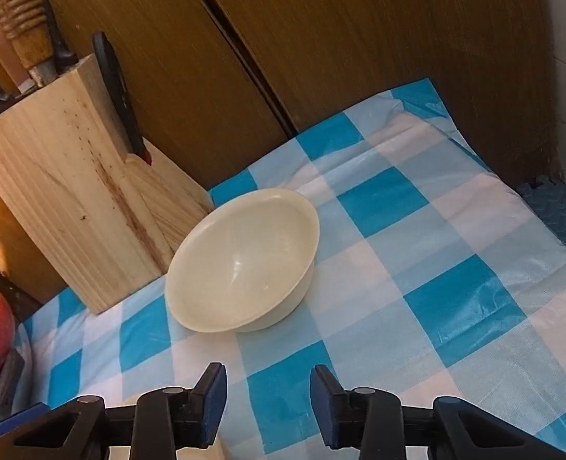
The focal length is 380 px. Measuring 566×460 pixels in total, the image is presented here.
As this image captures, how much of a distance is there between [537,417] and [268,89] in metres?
0.338

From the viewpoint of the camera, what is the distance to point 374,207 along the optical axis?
28.8cm

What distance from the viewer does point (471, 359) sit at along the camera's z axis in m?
0.181

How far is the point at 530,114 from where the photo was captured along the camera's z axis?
44.3cm

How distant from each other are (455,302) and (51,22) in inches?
12.83

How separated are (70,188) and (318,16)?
259 millimetres

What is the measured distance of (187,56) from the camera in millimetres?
316

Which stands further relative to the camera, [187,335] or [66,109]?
[187,335]

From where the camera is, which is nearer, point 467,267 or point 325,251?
point 467,267

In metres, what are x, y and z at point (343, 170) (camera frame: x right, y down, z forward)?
(0.052, -0.053, 0.333)

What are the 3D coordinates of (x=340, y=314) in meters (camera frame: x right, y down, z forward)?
(0.036, 0.053, 0.238)

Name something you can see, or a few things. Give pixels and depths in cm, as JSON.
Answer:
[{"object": "tablecloth", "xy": [468, 297], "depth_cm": 20.6}]

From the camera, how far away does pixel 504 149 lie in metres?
0.474

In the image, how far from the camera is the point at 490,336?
0.184 meters

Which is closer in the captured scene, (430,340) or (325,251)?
(430,340)

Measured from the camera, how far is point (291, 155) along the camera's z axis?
376 millimetres

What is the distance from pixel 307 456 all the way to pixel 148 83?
1.045 ft

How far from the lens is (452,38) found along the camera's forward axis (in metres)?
0.354
